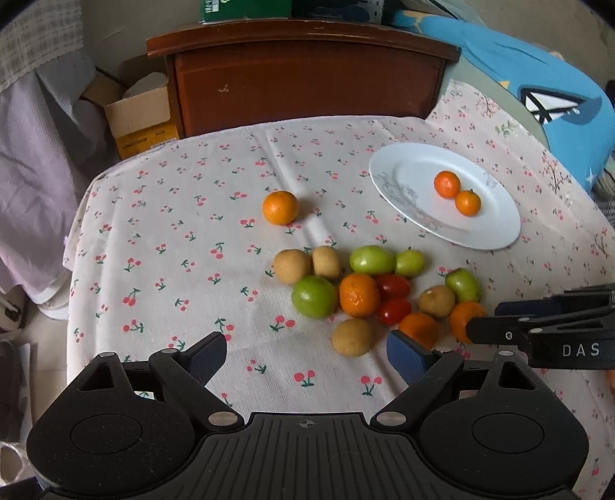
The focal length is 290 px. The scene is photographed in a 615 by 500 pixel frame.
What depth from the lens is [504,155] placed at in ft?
1.14

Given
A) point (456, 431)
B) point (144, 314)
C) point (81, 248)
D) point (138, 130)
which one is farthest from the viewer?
point (138, 130)

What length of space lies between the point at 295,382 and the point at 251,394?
0.03 metres

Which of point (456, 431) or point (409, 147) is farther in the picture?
point (409, 147)

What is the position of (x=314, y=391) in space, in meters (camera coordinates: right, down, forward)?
(0.004, 0.082, 0.175)

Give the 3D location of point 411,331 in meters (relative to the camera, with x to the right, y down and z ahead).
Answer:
(0.070, 0.044, 0.182)

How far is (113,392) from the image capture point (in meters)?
0.06

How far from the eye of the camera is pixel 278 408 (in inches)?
6.53

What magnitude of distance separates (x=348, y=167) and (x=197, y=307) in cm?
24.2

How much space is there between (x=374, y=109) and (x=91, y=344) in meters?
0.51

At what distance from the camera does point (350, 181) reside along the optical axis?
319 millimetres

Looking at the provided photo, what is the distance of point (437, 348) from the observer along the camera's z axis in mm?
196

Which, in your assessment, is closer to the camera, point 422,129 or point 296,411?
point 296,411

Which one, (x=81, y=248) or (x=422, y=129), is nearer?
(x=81, y=248)

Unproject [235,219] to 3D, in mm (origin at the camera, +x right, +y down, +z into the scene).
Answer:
(-71, -45, 269)

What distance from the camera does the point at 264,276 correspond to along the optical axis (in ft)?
0.76

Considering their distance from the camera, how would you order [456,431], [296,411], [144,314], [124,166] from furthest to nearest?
[124,166] > [144,314] > [296,411] > [456,431]

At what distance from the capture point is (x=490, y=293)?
0.23 meters

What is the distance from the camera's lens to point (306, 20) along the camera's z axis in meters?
0.27

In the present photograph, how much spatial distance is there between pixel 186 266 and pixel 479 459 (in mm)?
239

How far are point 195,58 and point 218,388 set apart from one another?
0.38 metres

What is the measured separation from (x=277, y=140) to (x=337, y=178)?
0.11m

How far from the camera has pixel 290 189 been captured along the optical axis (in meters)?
0.30
